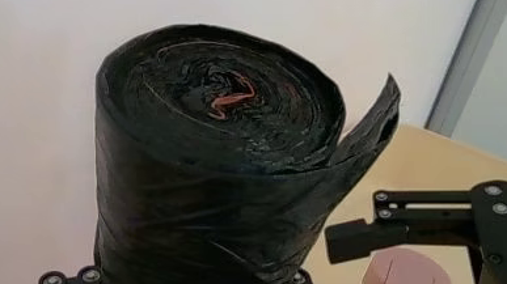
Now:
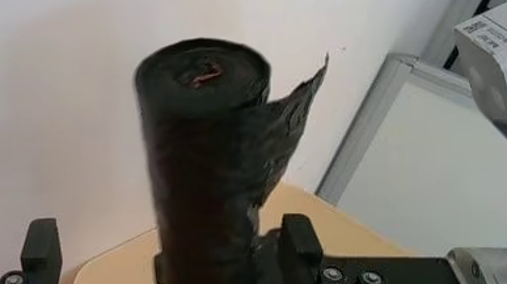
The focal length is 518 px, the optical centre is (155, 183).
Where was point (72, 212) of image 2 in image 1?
hidden
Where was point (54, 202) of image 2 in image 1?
hidden
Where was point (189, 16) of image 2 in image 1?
out of view
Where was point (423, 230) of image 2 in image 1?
out of view
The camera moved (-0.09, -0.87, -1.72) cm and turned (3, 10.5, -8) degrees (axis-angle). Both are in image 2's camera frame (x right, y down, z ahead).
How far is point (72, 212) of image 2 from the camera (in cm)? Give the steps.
Same point in image 1: hidden, so can't triangulate
Estimated depth ≈ 31.8 cm
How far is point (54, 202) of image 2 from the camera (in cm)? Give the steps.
Same point in image 1: hidden, so can't triangulate
Estimated depth ≈ 29.7 cm
